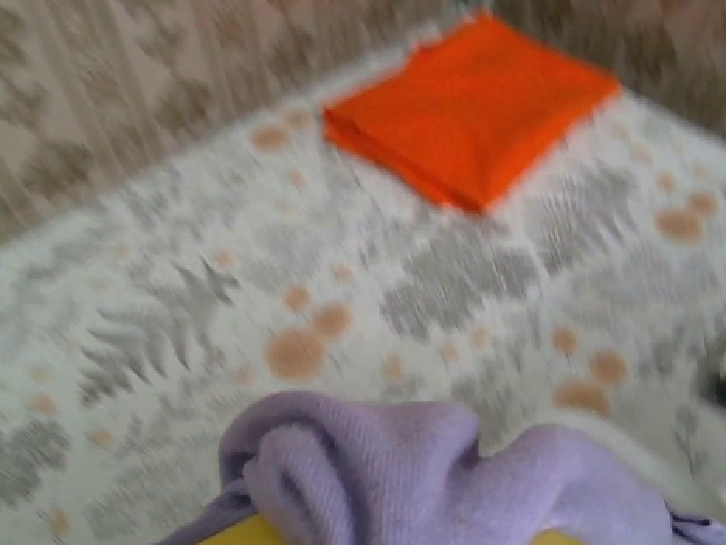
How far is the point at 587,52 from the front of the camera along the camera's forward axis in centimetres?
74.5

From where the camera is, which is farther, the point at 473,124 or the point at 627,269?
the point at 473,124

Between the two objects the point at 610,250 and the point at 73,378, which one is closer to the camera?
the point at 73,378

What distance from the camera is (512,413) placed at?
0.439m

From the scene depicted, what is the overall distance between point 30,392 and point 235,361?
6.22 inches

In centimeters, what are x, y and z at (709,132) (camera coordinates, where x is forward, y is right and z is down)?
(67.3, 39.0, -15.7)

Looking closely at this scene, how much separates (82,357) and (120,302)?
2.25 inches

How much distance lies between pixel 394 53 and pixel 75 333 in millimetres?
481

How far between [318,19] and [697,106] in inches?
17.18

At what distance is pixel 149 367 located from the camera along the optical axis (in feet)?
1.556

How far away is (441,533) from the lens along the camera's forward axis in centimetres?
6.6

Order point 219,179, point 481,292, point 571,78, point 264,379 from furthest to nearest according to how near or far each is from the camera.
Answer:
1. point 571,78
2. point 219,179
3. point 481,292
4. point 264,379

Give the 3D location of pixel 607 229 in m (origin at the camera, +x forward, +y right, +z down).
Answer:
(0.548, 0.223, -0.040)

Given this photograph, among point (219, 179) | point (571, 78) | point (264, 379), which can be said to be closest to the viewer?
point (264, 379)

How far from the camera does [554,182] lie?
58.7cm

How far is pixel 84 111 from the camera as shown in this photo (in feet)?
1.877

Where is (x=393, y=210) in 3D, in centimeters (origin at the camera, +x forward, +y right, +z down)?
(57.0, 2.8, -5.8)

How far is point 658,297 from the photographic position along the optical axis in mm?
499

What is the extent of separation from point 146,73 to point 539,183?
396mm

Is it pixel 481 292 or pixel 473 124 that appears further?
pixel 473 124

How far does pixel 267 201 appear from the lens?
22.96 inches

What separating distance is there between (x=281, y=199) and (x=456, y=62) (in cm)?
26.8

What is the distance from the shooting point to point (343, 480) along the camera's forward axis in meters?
0.075
